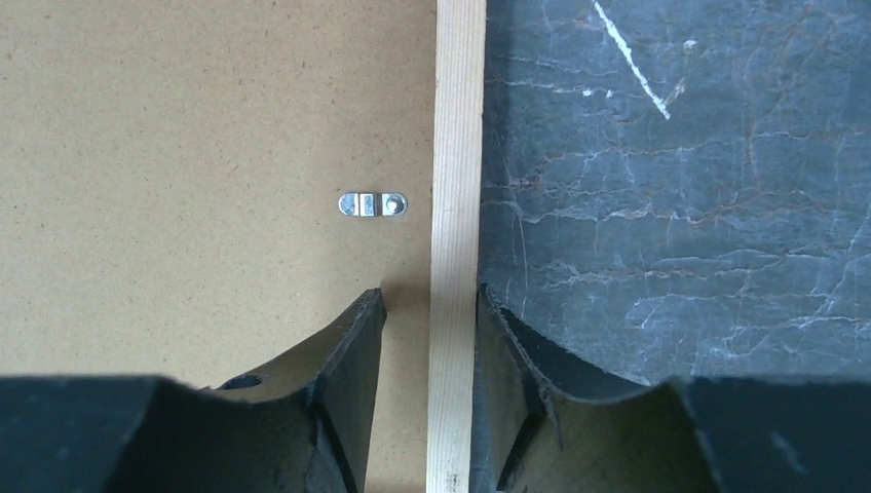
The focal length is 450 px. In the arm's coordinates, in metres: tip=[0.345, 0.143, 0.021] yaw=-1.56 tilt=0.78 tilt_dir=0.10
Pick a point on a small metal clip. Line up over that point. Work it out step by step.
Small metal clip: pixel (357, 204)
Going straight down, the gripper lands at: (429, 296)
Gap right in the image ~ -0.026 m
Gap up in the image ~ 0.031 m
Image right, in the arm's axes = (cos(yaw), sin(yaw)) = (cos(-1.56), sin(-1.56)) = (0.011, -1.000)
Image up, in the arm's axes = (-sin(yaw), cos(yaw)) = (1.000, 0.011)
Move = gap right * image right + gap up * image up = -0.026 * (0.011, -1.000) + 0.031 * (1.000, 0.011) = (0.031, 0.026) m
Target = tip + move = (0.345, 0.143) + (0.031, 0.026) = (0.376, 0.169) m
Length of the move = sqrt(0.031**2 + 0.026**2) = 0.040 m
Lined up before moving (within 0.02 m)? 0.040 >= 0.02, so no
